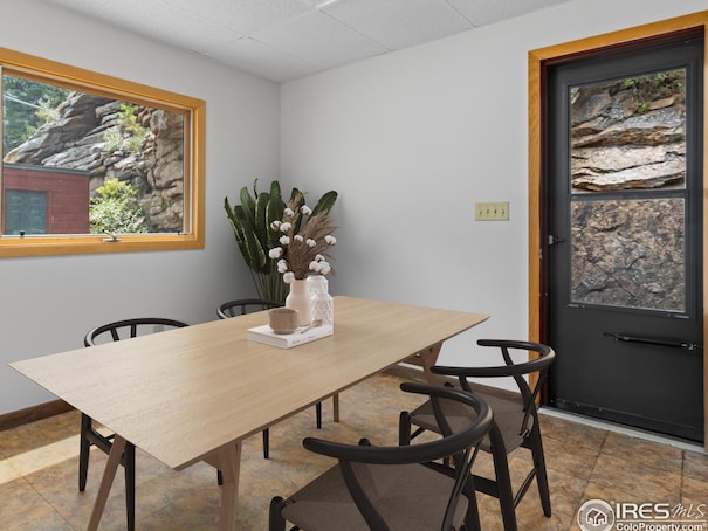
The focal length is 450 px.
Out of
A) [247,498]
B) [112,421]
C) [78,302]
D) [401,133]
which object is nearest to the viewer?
[112,421]

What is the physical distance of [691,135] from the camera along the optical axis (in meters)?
2.53

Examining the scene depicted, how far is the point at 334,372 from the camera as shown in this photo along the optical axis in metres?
1.42

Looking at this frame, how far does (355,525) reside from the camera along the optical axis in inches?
45.8

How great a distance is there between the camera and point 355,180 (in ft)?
12.7

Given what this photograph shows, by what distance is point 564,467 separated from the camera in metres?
2.34

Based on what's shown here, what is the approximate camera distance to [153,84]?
331cm

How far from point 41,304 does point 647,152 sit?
3791mm

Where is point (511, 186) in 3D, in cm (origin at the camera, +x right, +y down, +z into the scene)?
(106, -53, 305)

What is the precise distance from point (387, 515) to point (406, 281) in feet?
8.11

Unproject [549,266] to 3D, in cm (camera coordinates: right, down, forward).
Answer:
(131, 0, 304)

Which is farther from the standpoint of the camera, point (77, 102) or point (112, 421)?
point (77, 102)

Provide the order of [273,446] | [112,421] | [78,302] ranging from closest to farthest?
[112,421] → [273,446] → [78,302]

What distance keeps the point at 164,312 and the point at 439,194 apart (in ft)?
7.50

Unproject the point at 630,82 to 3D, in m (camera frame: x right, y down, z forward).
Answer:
(1.65, -1.09, 2.71)

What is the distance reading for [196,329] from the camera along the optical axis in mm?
2003

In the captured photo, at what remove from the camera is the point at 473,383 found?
332 centimetres

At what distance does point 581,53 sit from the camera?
2.79m

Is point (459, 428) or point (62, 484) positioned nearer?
point (459, 428)

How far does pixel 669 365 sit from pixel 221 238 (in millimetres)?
3329

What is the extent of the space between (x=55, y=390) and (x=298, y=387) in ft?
2.21

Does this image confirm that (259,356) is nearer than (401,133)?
Yes

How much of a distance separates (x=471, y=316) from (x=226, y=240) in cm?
243
